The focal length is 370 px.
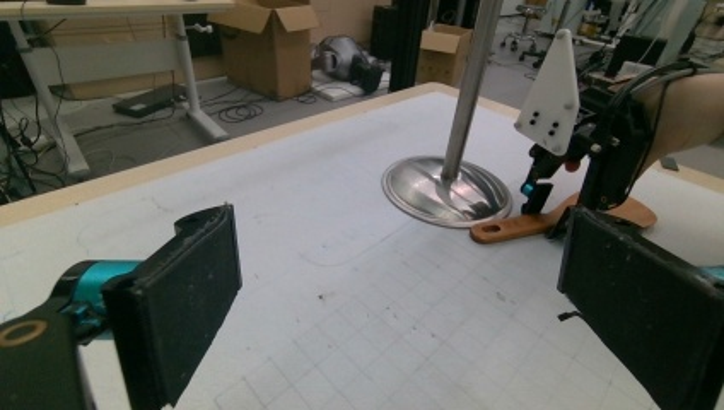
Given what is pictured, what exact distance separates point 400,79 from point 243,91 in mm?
1171

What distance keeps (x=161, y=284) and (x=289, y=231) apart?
29.5 cm

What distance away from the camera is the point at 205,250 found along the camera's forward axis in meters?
0.08

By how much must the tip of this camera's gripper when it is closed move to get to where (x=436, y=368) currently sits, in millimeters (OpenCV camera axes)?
(40, 103, 137)

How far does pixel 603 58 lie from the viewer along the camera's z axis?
342.7 cm

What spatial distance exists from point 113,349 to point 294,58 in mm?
2288

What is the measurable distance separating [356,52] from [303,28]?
525 millimetres

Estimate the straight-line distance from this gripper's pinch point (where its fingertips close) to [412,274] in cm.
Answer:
21.4

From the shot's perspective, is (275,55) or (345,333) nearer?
(345,333)

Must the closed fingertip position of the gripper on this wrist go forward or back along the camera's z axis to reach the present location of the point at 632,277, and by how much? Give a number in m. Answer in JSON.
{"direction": "back", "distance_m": 0.043}

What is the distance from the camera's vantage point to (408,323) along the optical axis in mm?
277

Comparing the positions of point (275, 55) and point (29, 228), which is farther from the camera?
point (275, 55)

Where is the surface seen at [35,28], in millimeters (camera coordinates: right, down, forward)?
(-1531, -828, 1725)

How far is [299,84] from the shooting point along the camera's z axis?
2.41m

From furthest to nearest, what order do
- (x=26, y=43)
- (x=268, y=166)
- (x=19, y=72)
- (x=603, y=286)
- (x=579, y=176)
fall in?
(x=19, y=72) > (x=26, y=43) > (x=579, y=176) > (x=268, y=166) > (x=603, y=286)

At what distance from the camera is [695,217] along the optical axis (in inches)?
16.80

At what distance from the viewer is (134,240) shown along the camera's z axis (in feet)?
1.08

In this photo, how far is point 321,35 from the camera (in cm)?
297.3

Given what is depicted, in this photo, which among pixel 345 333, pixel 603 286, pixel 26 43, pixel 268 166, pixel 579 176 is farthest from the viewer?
pixel 26 43

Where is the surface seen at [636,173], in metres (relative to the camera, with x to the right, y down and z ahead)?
(0.232, -0.027, 0.312)

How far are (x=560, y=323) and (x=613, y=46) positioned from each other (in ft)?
13.40

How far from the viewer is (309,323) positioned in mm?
271

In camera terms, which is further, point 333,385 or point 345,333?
point 345,333

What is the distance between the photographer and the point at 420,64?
278.0cm

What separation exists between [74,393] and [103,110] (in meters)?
2.45

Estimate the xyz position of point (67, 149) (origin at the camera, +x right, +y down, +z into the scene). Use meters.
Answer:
(-1.189, -0.224, 1.482)

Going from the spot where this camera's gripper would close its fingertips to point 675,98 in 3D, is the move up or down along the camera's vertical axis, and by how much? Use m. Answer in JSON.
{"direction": "up", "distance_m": 0.091}
